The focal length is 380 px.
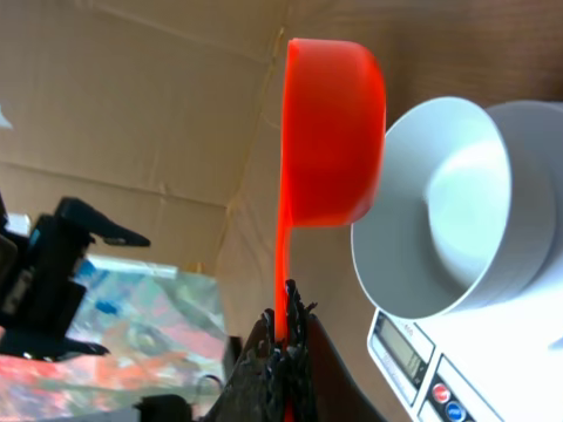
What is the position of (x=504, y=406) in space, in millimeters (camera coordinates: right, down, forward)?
(118, 103, 202)

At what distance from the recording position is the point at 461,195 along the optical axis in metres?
0.232

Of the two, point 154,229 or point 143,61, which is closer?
point 143,61

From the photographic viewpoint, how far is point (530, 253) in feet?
0.551

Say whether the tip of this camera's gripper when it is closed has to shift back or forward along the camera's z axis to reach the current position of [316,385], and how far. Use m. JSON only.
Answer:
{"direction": "back", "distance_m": 0.033}

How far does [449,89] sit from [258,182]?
0.541 m

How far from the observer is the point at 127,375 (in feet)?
3.851

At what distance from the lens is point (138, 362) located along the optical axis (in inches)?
45.80

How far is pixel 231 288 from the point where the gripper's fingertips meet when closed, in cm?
77.8

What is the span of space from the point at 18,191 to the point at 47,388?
63.1 cm

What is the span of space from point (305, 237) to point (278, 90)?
41.1cm

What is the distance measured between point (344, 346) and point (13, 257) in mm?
314

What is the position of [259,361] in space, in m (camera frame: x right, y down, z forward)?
(-0.004, 0.030, 0.075)

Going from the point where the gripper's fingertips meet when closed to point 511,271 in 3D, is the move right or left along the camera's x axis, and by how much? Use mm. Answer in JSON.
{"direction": "right", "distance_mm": 102}

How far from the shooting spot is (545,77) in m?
0.241

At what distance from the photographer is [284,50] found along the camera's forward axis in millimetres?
840

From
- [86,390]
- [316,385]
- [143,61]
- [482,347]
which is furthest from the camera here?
[86,390]

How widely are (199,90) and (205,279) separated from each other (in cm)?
52.0

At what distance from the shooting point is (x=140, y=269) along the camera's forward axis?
104.8 centimetres

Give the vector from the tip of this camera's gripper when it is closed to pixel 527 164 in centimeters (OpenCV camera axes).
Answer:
(10.8, -5.4, 7.0)

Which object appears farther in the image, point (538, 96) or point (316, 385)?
point (538, 96)

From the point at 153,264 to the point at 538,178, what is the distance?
100.9 cm

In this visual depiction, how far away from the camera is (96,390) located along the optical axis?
1173mm

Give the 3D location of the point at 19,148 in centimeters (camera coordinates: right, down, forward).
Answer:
(-60.8, -14.5, 86.6)

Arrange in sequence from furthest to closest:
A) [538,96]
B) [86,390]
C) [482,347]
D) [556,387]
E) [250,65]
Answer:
[86,390] → [250,65] → [538,96] → [482,347] → [556,387]

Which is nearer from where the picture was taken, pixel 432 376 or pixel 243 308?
pixel 432 376

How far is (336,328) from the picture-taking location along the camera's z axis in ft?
1.362
